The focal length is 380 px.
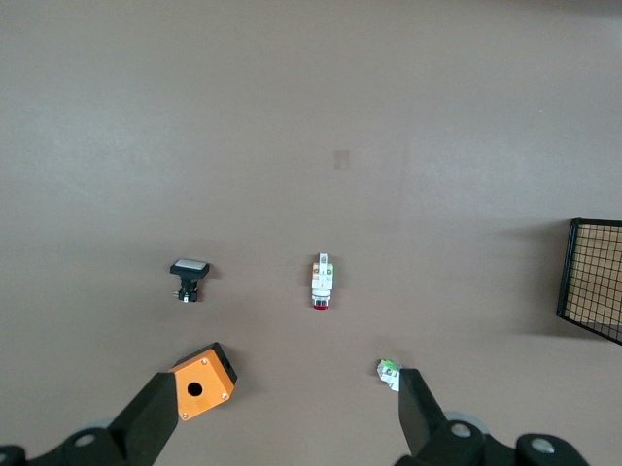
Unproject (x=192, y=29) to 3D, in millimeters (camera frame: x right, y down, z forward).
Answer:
(-178, -306, 550)

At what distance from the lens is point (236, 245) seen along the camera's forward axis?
0.58 meters

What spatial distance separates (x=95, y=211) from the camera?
0.57 meters

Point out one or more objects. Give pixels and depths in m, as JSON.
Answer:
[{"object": "button", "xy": [204, 384], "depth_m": 0.530}]

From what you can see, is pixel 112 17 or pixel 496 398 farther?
pixel 496 398

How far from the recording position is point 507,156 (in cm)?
57.0

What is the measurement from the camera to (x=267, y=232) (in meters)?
0.58

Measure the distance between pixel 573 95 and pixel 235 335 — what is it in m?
0.63

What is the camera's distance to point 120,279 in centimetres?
58.5

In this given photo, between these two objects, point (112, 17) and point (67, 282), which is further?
point (67, 282)

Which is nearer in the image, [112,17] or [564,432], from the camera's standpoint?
[112,17]

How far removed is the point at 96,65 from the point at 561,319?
32.09 inches

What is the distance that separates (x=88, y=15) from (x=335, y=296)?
0.56 metres

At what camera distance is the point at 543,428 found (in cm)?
61.0

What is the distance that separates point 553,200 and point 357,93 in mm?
344

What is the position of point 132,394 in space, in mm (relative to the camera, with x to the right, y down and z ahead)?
(-292, 254, 602)

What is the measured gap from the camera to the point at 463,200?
1.889 feet

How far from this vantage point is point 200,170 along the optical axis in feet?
1.87
